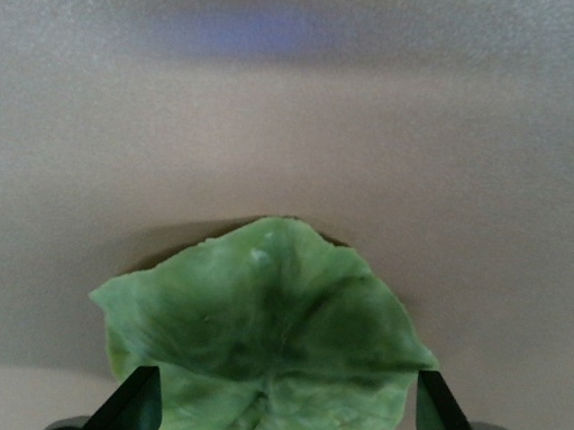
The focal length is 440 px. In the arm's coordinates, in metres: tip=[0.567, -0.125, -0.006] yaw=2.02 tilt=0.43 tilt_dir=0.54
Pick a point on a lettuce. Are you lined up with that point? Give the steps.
Lettuce: at (289, 356)
Going straight down, the gripper lands at: (289, 391)
Gap right in the image ≈ 0.002 m
Gap up in the image ≈ 0.029 m
Image right, in the arm's axes = (cos(yaw), sin(yaw)) = (cos(2.02), sin(2.02)) = (-0.434, 0.901)
Image up, in the arm's axes = (-sin(yaw), cos(yaw)) = (-0.901, -0.434)
Move = gap right · image right + gap up · image up = 0.002 · (-0.434, 0.901) + 0.029 · (-0.901, -0.434) = (-0.027, -0.011) m
New position = tip + move = (0.567, -0.125) + (-0.027, -0.011) = (0.540, -0.136) m
Length of the move = √((-0.027)² + (-0.011)²) = 0.029 m
Lined up (within 0.02 m)? 0.029 ≥ 0.02, so no
